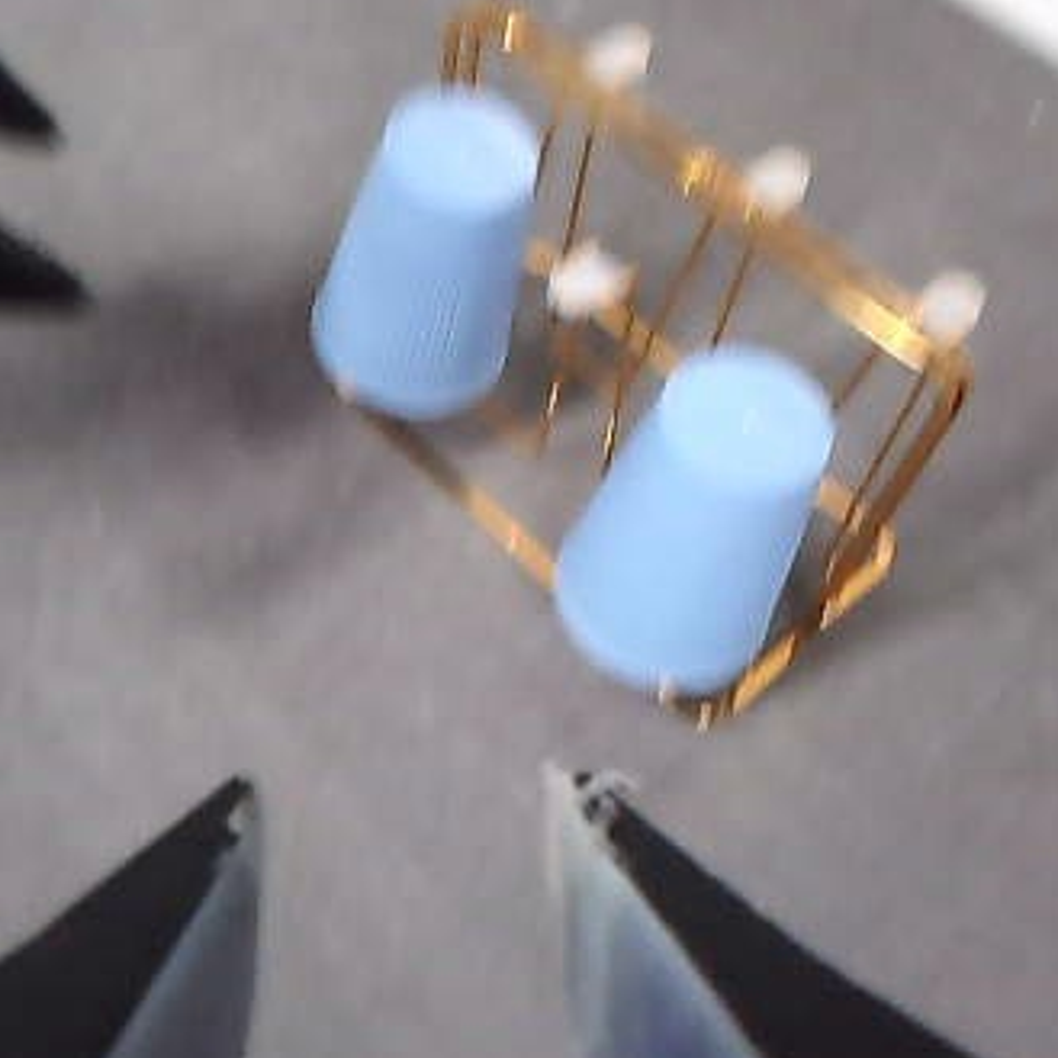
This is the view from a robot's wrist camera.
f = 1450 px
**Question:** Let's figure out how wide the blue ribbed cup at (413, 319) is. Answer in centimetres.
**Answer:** 6.7 centimetres or so.

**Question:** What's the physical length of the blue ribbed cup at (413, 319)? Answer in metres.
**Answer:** It's 0.125 metres long.

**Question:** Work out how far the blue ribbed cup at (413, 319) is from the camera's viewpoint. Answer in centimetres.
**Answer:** The camera is 53.0 centimetres from the blue ribbed cup at (413, 319).

